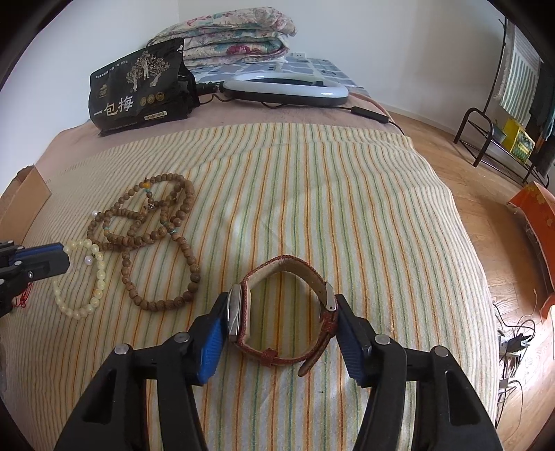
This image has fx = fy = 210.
Question: What's the as-the-crow-flies distance from the point at (228, 420) to the point at (266, 383) (m)? Round it. Digits only.
Answer: 0.03

Question: Let me know the depth of the point at (200, 94). (in m) Round it. Digits only.
Answer: 0.36

Question: What's the camera depth reading for the point at (259, 350) (m)? Round it. Digits only.
Answer: 0.11

Question: The point at (406, 273) — depth (m)? Round it. Digits only.
Answer: 0.13

Question: Could you estimate how far the point at (228, 420) is from the camera (m)? Round it. Digits only.
Answer: 0.08

Question: What's the z-distance of the point at (195, 188) from the camera (m)? Round it. Digits only.
Answer: 0.17

